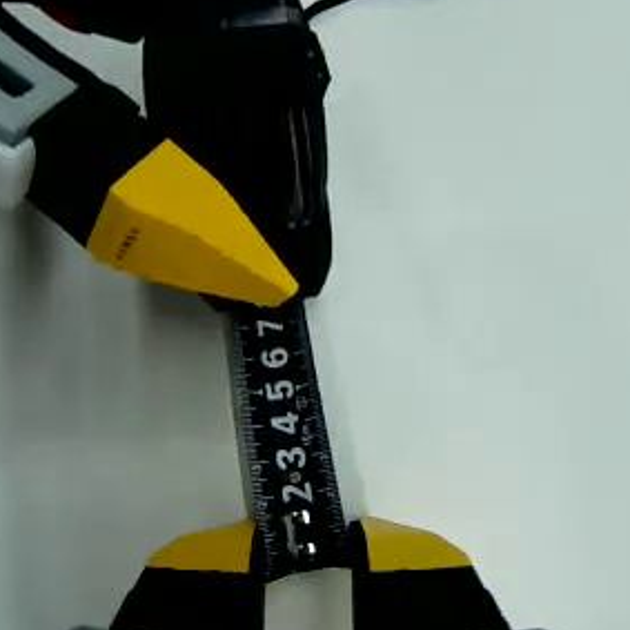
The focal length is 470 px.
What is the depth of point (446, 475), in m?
0.129
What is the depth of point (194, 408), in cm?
14.0
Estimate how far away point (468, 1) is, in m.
0.238
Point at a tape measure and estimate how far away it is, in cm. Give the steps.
Position in the image: (288, 464)
Opposite edges: (241, 448), (326, 432)
Span in the image = sqrt((326 - 241)^2 + (448 - 432)^2) = 86 px
Physical span: about 2.3 cm
Depth = focal length * physical span / span in the image = 470 * 2.3 / 86 = 12.6 cm
